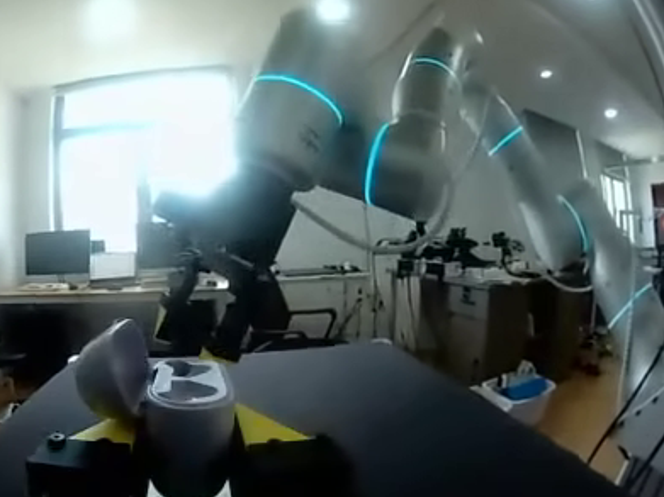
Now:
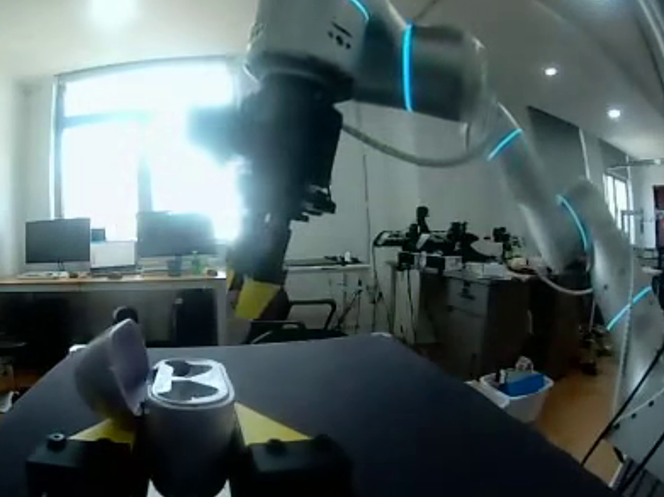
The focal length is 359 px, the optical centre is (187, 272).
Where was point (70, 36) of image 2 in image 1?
[68, 48]
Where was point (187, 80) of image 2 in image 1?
[185, 91]
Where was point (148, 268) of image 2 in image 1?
[148, 280]
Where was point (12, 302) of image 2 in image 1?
[12, 314]
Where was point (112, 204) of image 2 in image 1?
[112, 216]
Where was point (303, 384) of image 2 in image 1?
[303, 392]
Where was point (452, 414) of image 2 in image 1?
[455, 419]
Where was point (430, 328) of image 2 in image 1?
[431, 334]
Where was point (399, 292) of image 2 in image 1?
[400, 299]
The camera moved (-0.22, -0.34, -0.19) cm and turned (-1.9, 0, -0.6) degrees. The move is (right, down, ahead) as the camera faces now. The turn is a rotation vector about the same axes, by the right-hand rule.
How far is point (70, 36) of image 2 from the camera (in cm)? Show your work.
Match in image 1: (68, 48)
Lens distortion: too large to triangulate
Depth: about 215.8 cm
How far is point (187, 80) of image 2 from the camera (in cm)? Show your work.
Match in image 1: (185, 91)
Lens distortion: too large to triangulate
Depth: about 275.4 cm
